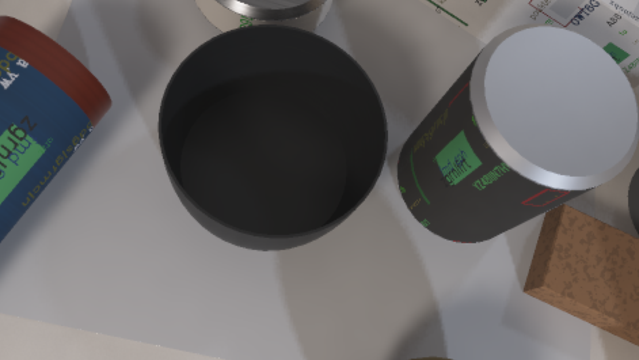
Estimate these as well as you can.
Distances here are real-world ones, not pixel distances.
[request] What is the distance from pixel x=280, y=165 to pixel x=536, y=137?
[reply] around 14 cm
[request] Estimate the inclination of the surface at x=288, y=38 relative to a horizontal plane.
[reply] around 89 deg
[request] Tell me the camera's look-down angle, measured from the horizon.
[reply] around 70 deg
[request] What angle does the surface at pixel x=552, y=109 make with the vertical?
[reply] around 90 deg
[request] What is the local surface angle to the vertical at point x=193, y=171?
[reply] around 90 deg
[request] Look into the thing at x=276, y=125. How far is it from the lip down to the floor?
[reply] around 6 cm
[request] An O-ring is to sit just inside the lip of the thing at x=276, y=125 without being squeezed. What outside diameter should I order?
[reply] around 10 cm
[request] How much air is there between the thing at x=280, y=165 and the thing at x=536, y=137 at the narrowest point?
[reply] around 2 cm
